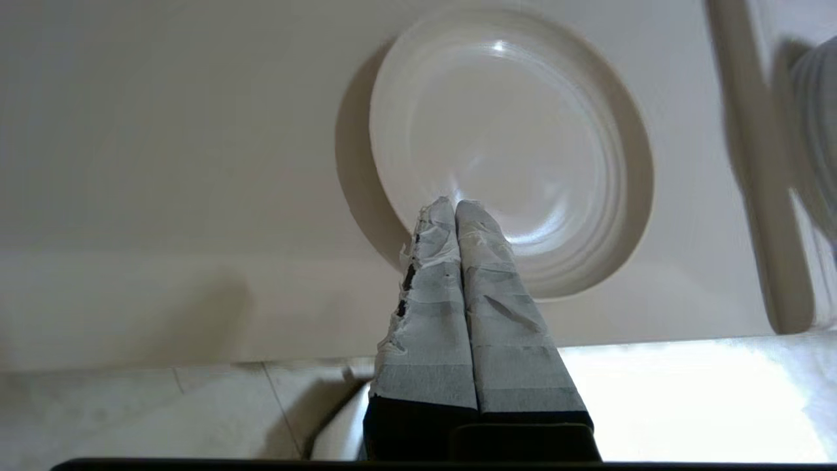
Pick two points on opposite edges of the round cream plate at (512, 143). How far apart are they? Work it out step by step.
Actual size: about 20.2 cm
Opposite edges: (379, 70), (648, 218)
Apparent size = sqrt((648 - 379)^2 + (218 - 70)^2) = 307 px
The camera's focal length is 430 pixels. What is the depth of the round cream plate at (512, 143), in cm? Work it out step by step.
Depth = focal length * actual size / apparent size = 430 * 20.2 / 307 = 28.3 cm
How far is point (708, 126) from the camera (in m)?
0.36
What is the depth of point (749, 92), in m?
0.36
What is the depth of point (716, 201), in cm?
34.7
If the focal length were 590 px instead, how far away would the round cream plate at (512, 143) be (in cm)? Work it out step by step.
Depth = focal length * actual size / apparent size = 590 * 20.2 / 307 = 38.8 cm
